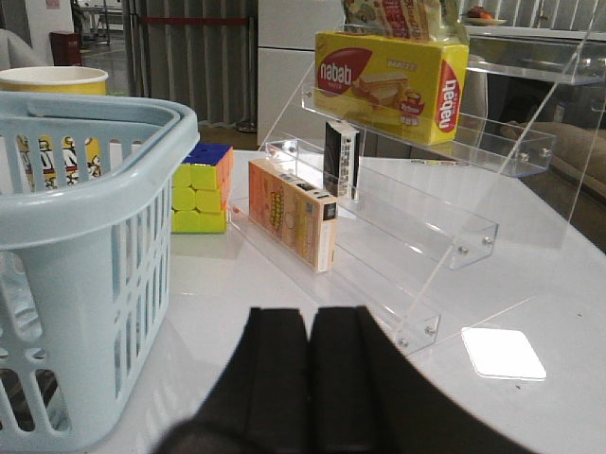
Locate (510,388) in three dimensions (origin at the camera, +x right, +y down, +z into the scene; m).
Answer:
(0.162, 0.133, 0.362)

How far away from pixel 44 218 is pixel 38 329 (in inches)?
3.43

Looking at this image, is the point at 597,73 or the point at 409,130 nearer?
the point at 597,73

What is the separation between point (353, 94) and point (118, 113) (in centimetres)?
25.8

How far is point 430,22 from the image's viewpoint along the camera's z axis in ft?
1.541

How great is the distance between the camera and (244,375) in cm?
8.5

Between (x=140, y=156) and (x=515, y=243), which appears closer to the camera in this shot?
(x=140, y=156)

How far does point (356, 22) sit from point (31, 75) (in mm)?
388

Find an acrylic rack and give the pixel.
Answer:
(426, 227)

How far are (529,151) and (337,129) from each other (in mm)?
185

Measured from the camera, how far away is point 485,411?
0.339 metres

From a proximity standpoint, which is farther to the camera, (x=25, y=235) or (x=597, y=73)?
(x=597, y=73)

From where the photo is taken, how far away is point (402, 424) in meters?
0.070

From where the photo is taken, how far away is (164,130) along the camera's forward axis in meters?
0.310

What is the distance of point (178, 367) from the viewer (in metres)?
0.368

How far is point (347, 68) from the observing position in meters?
0.524

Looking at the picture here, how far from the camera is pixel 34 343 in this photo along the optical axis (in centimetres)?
24.0

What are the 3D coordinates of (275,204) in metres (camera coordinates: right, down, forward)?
(-0.029, -0.013, 0.538)
